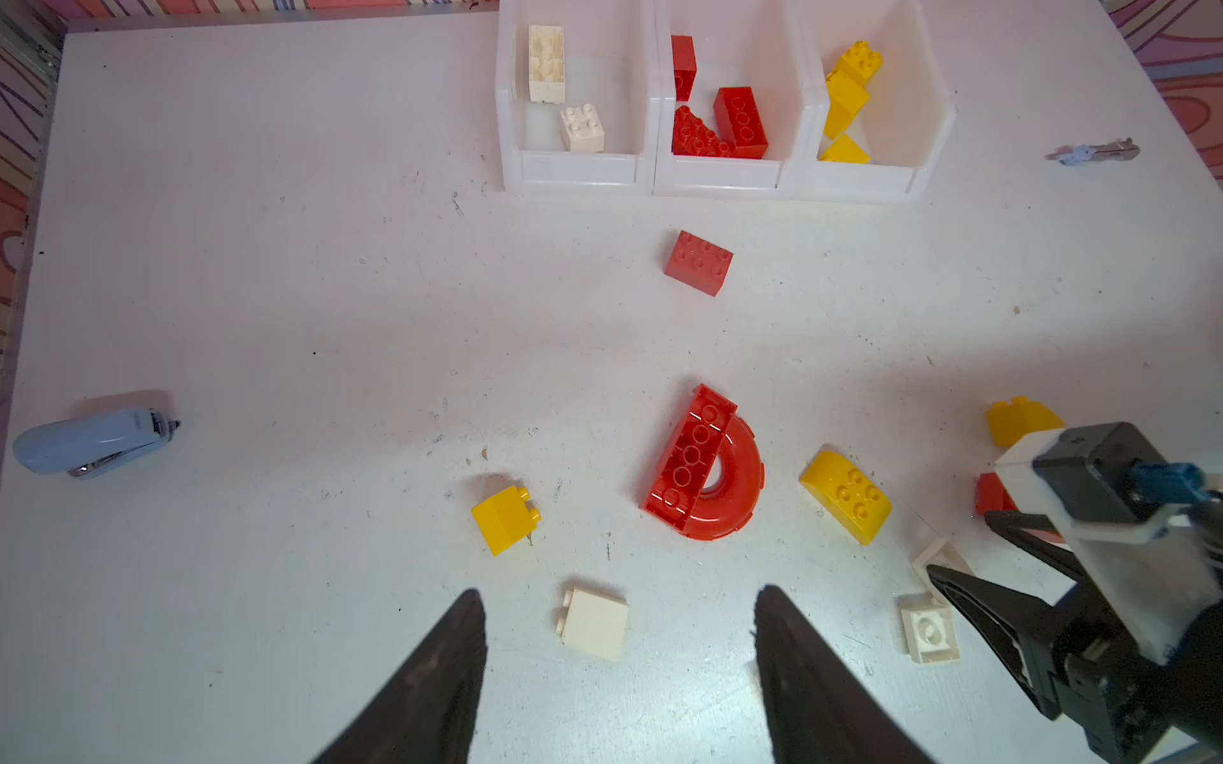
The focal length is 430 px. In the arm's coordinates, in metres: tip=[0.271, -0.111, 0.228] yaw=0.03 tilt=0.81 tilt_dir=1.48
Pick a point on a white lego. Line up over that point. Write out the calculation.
White lego: at (592, 624)
Spot straight below the gripper: (575, 561)
Gap right in the image ~ 0.011 m
Gap up in the image ~ -0.034 m
Image right, in the arm's axes = (cos(yaw), sin(yaw)) = (cos(0.03), sin(0.03)) = (1.000, 0.030)
Image up, in the arm's axes = (-sin(yaw), cos(yaw)) = (-0.030, 1.000)
Move = gap right * image right + gap up * image up = 0.011 * (1.000, 0.030) + (-0.034) * (-0.030, 1.000) = (0.012, -0.034) m
Target = tip + move = (0.271, -0.111) + (0.012, -0.034) = (0.283, -0.145) m
Length of the move = sqrt(0.012**2 + (-0.034)**2) = 0.036 m
Lined up before moving (within 0.02 m)? 0.036 >= 0.02, so no
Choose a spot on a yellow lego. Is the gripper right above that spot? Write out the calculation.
Yellow lego: at (834, 481)
Spot straight below the gripper: (575, 561)
Gap right in the image ~ 0.187 m
Gap up in the image ~ 0.050 m
Image right, in the arm's axes = (cos(yaw), sin(yaw)) = (cos(0.03), sin(0.03)) = (1.000, 0.030)
Image up, in the arm's axes = (-sin(yaw), cos(yaw)) = (-0.030, 1.000)
Move = gap right * image right + gap up * image up = 0.187 * (1.000, 0.030) + 0.050 * (-0.030, 1.000) = (0.185, 0.056) m
Target = tip + move = (0.271, -0.111) + (0.185, 0.056) = (0.456, -0.055) m
Length of the move = sqrt(0.185**2 + 0.056**2) = 0.193 m
Lined up (within 0.02 m)? 0.193 >= 0.02, so no
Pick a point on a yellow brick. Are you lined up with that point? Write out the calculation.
Yellow brick: at (843, 152)
Spot straight below the gripper: (575, 561)
Gap right in the image ~ 0.225 m
Gap up in the image ~ 0.313 m
Image right, in the arm's axes = (cos(yaw), sin(yaw)) = (cos(0.03), sin(0.03)) = (1.000, 0.030)
Image up, in the arm's axes = (-sin(yaw), cos(yaw)) = (-0.030, 1.000)
Move = gap right * image right + gap up * image up = 0.225 * (1.000, 0.030) + 0.313 * (-0.030, 1.000) = (0.216, 0.320) m
Target = tip + move = (0.271, -0.111) + (0.216, 0.320) = (0.487, 0.209) m
Length of the move = sqrt(0.216**2 + 0.320**2) = 0.386 m
Lined up (within 0.02 m)? 0.386 >= 0.02, so no
